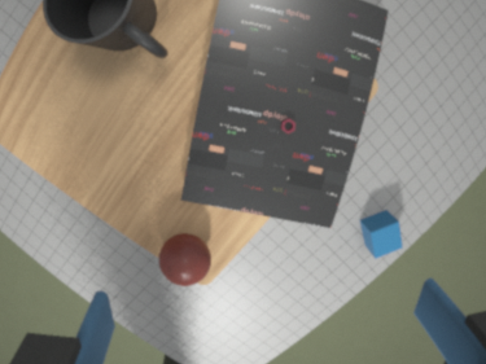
In this image, the depth of the ball @ (184,259) is roughly 0.348 m.
To line the gripper up with the mug @ (99,5) in its own frame, it must move 0.144 m up.
Along the tool axis, the nut @ (292,128) sits beyond the tool tip by 0.245 m.
